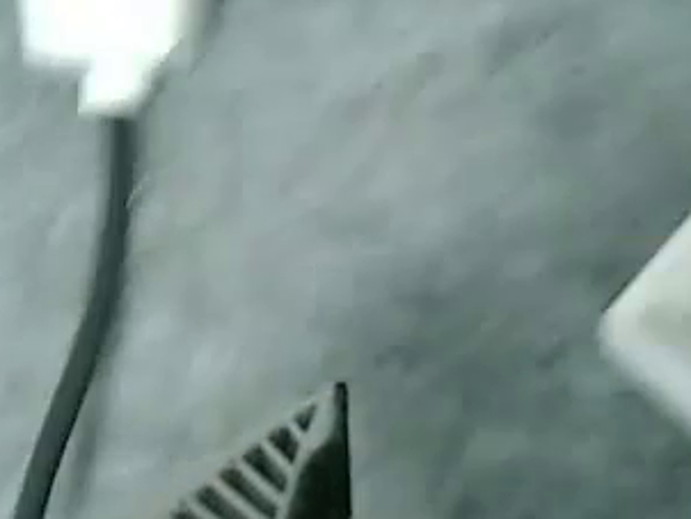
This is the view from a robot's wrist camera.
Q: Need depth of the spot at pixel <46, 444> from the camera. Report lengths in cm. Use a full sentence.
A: The camera sees the spot at pixel <46, 444> at a depth of 18.8 cm.
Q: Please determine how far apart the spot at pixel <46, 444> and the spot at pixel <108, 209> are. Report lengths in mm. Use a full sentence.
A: The real-world distance between the spot at pixel <46, 444> and the spot at pixel <108, 209> is approximately 43 mm.
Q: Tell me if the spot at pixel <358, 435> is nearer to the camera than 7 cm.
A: no
